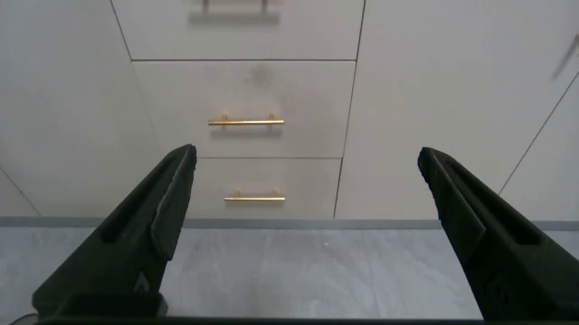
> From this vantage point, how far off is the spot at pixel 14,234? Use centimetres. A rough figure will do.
It's 88 centimeters away.
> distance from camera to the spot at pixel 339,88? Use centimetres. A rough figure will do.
Maybe 54 centimeters.
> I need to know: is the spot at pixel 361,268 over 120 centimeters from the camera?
No.
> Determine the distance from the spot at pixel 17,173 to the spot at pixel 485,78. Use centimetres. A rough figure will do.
About 103 centimeters apart.
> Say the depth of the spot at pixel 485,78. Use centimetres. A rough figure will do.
Its depth is about 54 centimeters.
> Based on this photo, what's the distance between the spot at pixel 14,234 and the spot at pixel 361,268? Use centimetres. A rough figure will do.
That's roughly 102 centimeters.
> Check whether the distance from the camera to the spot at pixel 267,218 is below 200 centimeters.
Yes.
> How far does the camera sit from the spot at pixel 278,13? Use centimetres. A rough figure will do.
I'd say 46 centimeters.
